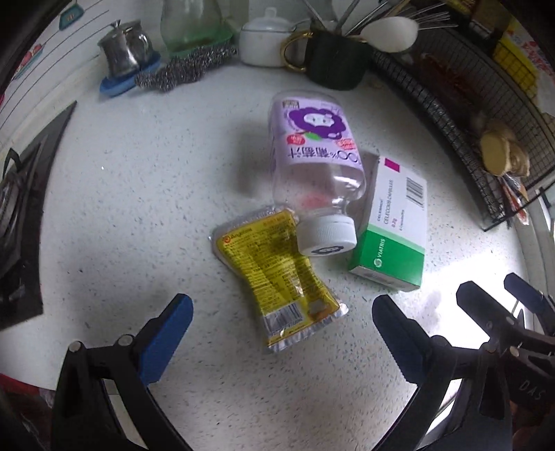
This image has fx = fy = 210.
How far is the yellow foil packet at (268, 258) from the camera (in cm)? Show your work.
Actual size ≈ 10.0 cm
Endpoints: (244, 216), (311, 334)
Size in the image = sqrt((311 - 244)^2 + (334 - 216)^2) = 136 px
Distance = focal length * actual size / size in the image = 210 * 10.0 / 136 = 15.4 cm
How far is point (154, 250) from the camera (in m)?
0.150
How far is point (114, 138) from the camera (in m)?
0.184
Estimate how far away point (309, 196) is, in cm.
12.9
